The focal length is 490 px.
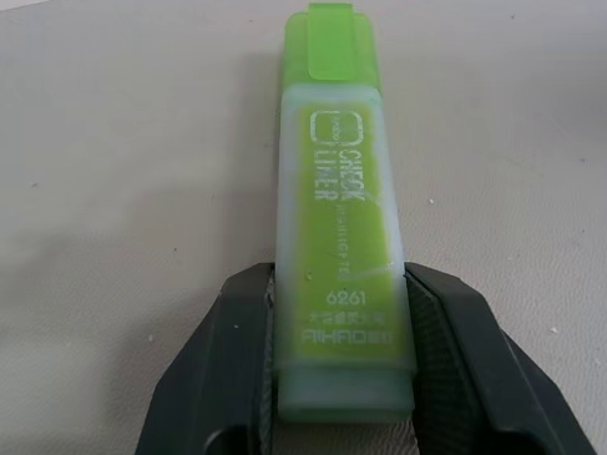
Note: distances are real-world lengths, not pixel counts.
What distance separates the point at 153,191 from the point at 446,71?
0.09m

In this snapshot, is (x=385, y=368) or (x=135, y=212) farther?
(x=135, y=212)

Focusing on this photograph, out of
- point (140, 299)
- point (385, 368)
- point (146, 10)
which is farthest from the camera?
point (146, 10)

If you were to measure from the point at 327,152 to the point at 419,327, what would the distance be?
4.7 centimetres

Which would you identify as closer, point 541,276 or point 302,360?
point 302,360

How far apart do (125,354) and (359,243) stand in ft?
0.17

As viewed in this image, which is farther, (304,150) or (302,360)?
(304,150)

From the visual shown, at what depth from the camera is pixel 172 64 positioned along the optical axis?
157 mm

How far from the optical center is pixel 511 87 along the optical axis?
143 millimetres

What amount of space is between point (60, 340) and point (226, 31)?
0.11 m

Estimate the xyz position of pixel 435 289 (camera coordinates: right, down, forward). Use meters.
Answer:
(0.022, 0.010, 0.082)

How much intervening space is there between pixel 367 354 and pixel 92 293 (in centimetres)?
6.2

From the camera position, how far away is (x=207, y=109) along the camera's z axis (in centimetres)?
14.1

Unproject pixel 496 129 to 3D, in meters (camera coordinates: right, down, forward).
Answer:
(0.051, -0.026, 0.132)

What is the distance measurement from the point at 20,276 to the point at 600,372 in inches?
4.89

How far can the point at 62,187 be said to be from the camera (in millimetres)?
125

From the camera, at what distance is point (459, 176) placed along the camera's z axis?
12.0 centimetres

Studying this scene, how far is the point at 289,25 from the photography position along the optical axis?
15.0cm

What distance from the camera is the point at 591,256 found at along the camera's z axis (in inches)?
4.36

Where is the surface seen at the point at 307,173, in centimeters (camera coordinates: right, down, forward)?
(0.1, -1.2, 10.8)

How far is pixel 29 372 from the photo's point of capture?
0.315 feet

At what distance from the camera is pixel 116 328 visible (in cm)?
10.1

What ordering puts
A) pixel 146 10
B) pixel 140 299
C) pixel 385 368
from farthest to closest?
pixel 146 10 → pixel 140 299 → pixel 385 368
